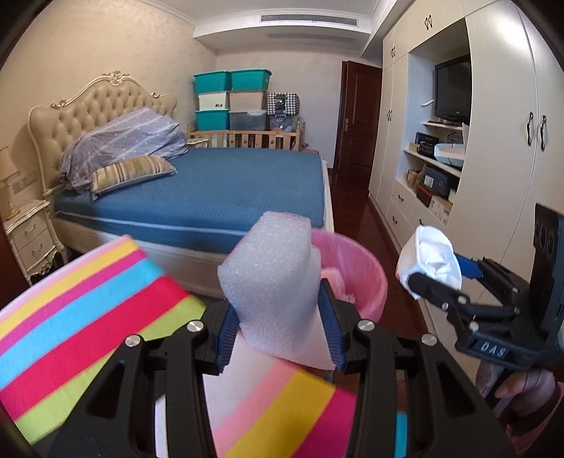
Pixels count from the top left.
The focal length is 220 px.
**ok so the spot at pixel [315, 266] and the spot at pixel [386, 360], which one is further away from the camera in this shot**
The spot at pixel [315, 266]

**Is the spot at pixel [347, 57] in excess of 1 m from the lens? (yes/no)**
Yes

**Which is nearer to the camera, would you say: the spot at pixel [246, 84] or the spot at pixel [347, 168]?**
The spot at pixel [246, 84]

